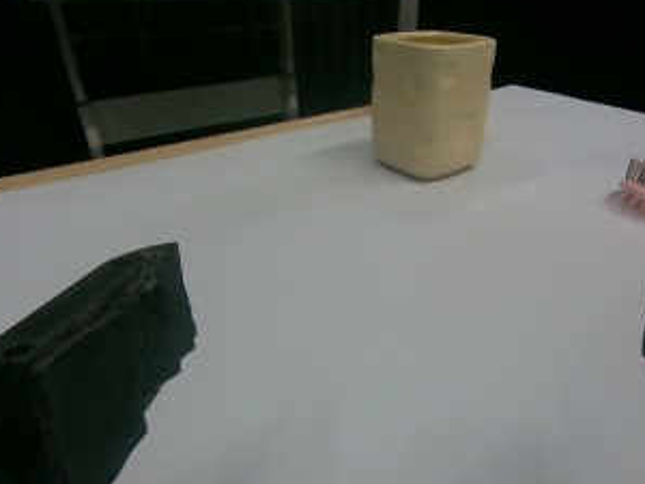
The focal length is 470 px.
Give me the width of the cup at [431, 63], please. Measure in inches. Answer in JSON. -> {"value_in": 3.8}
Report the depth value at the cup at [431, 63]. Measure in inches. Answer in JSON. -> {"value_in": 13.8}
